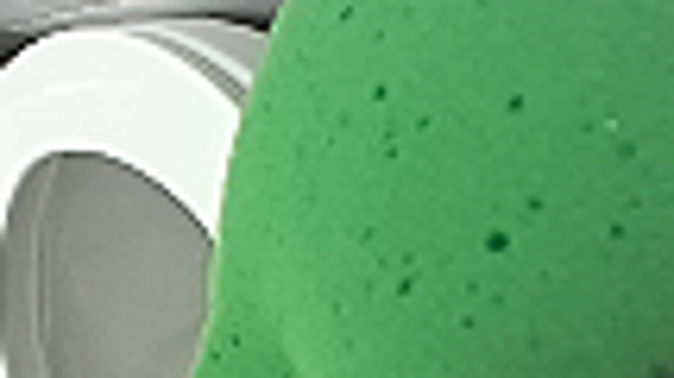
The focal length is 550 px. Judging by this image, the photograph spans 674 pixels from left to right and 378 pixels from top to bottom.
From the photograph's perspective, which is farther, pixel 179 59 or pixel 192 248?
pixel 192 248

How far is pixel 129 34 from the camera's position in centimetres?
34.5

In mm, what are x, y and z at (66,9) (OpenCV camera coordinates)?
(-224, -148, 452)

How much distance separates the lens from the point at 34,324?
489mm

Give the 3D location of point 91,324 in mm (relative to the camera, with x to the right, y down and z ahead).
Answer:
(-244, 135, 527)

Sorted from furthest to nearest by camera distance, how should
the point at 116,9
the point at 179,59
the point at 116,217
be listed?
the point at 116,217, the point at 116,9, the point at 179,59

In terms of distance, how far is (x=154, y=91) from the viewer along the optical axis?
1.093 feet

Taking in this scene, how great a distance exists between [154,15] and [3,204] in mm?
205

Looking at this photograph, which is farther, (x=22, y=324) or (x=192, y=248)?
(x=192, y=248)

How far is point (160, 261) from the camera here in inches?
22.36

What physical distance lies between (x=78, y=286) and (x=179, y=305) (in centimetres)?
10.2

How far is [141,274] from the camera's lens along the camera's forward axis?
55.9 cm

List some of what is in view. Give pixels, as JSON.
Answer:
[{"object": "sponge", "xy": [551, 192]}]

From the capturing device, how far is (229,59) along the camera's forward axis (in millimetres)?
321

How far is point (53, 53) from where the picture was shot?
1.267 ft

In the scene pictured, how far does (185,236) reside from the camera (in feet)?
1.90

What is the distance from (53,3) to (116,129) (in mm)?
164

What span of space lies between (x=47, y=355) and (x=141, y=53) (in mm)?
319
